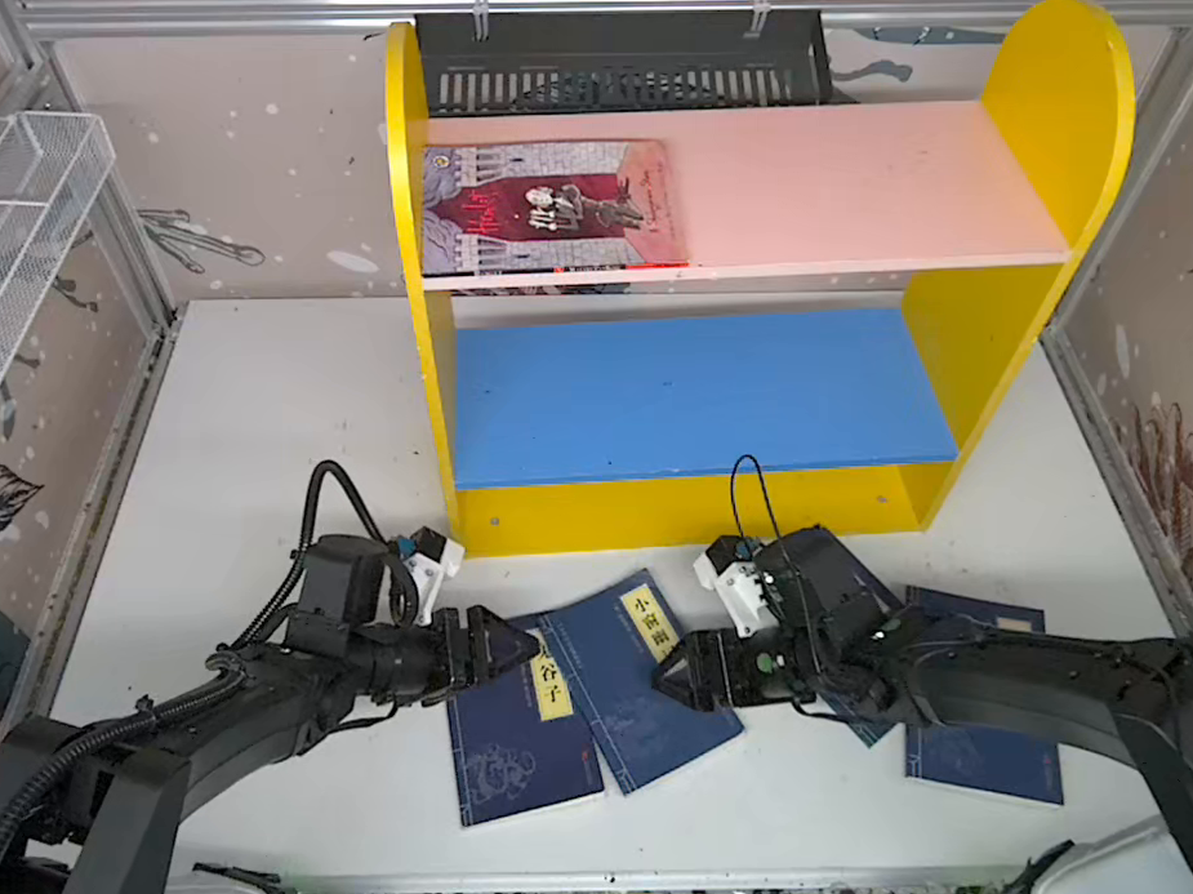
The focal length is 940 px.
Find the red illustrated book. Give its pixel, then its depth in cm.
(492, 208), 72.1 cm
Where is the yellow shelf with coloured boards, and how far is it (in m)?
(859, 287), 1.256 m
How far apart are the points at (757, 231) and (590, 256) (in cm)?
13.3
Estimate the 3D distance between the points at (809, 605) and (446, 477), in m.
0.349
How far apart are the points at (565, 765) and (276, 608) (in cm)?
30.6
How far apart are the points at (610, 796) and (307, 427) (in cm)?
53.9
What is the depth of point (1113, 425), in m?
1.146
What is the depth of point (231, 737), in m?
0.553
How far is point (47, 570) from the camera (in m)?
1.026
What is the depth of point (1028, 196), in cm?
75.2
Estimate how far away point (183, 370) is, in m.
1.183
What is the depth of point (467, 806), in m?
0.827
